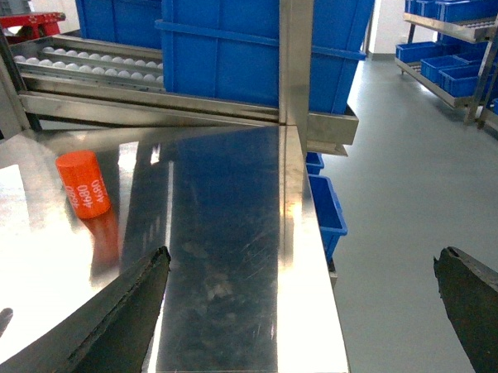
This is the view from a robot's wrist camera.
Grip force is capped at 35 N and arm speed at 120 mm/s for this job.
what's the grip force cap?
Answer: The grip force cap is 35 N.
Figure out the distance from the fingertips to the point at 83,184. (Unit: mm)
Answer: 415
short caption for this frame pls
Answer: Orange-red cylinder on a glossy work surface
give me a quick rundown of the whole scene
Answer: A ribbed orange-red cylinder stands on the left of a shiny surface with dark and light areas. Behind it are a metal roller conveyor and blue bins, with plain grey floor on the right. Two dark gripper fingers show at the lower edges.
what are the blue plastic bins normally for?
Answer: Storing and carrying items
